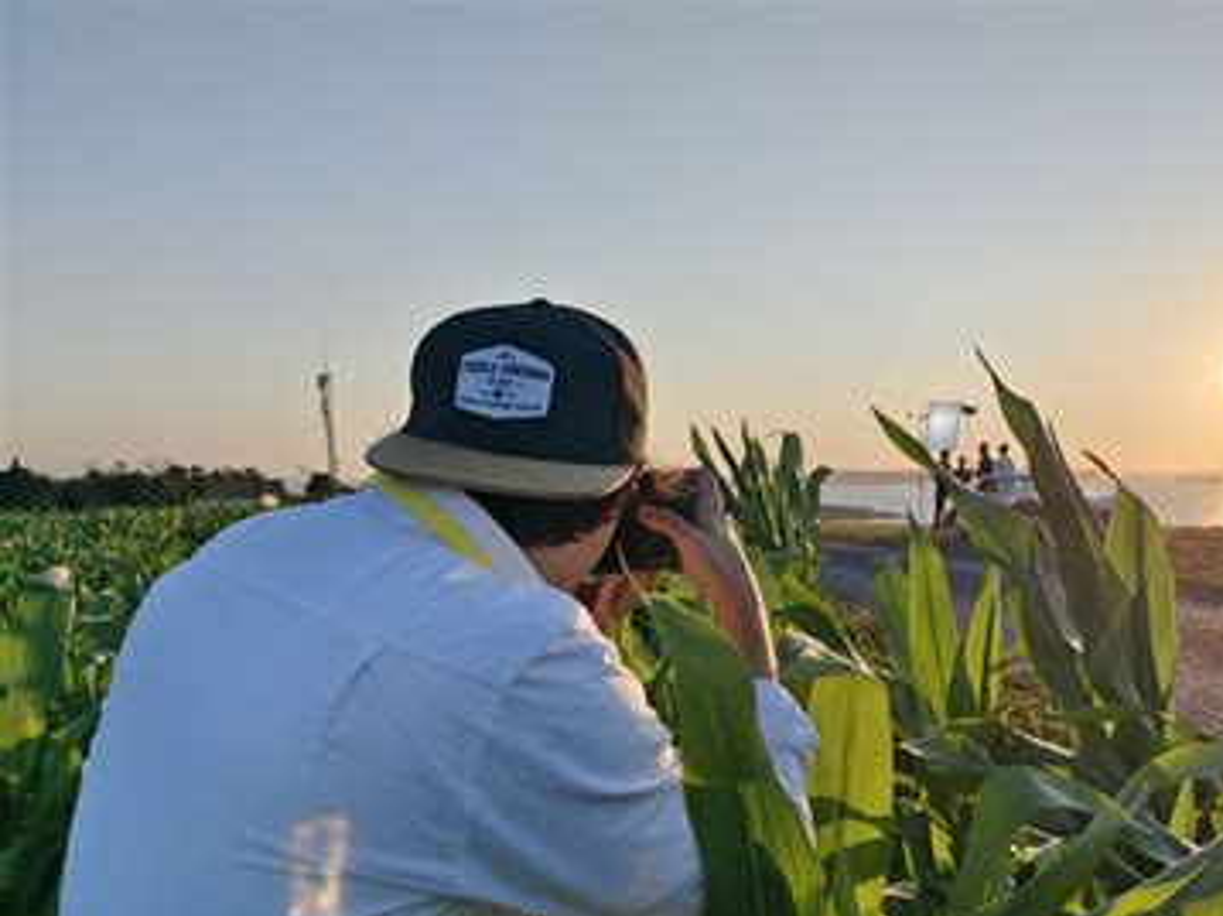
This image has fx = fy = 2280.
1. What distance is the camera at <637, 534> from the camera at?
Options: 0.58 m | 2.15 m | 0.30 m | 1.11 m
2.15 m
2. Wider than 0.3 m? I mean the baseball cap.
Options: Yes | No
No
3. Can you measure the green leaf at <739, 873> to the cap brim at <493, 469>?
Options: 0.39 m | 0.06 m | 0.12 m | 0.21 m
0.39 m
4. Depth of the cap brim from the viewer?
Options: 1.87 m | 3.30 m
1.87 m
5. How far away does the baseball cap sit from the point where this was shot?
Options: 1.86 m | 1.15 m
1.86 m
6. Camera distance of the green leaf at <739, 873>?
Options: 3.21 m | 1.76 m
1.76 m
